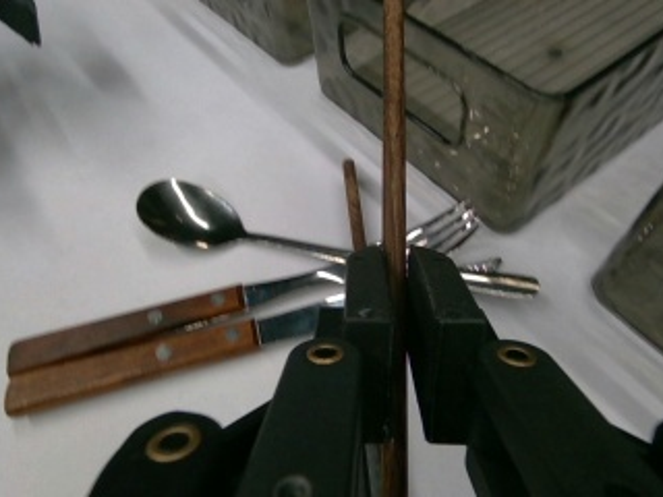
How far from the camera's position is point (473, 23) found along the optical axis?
0.973 ft

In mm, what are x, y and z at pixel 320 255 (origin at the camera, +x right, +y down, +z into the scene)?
(-5, 3, 203)

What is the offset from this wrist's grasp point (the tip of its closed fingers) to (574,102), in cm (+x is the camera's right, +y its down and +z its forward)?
(6.6, -5.7, 3.2)

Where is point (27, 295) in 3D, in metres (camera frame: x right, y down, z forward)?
(-0.142, 0.022, 0.215)

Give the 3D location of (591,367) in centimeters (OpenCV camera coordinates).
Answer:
(9.8, 4.5, 16.5)

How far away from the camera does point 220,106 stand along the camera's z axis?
278mm

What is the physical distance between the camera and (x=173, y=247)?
22.0 centimetres

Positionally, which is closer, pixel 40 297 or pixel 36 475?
pixel 36 475

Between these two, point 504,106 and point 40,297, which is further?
point 40,297

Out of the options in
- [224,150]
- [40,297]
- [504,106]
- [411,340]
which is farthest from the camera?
[224,150]

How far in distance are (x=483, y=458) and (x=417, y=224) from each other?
15.0 centimetres

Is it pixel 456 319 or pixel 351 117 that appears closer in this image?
pixel 456 319

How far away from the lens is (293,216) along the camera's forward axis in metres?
0.222

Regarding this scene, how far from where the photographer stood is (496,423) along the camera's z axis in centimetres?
6.0

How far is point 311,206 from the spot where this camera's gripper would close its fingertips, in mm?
119

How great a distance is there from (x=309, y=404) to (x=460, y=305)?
32 millimetres

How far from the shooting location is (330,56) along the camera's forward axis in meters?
0.239

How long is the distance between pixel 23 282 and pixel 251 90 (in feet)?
0.539

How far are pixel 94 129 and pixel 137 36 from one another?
10.0 centimetres

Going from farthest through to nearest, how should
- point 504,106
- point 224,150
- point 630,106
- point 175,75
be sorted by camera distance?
point 175,75 → point 224,150 → point 630,106 → point 504,106

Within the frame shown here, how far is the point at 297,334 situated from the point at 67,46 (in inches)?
11.91

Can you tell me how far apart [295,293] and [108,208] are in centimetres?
11.9

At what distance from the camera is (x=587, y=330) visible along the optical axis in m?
0.173

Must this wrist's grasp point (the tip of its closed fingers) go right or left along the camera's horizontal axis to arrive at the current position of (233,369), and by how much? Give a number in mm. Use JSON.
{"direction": "left", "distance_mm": 53}

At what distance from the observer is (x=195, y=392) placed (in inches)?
7.03

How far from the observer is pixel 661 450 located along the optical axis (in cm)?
5.1

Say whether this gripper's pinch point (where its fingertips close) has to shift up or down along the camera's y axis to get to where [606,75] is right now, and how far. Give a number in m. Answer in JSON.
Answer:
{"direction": "up", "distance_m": 0.066}
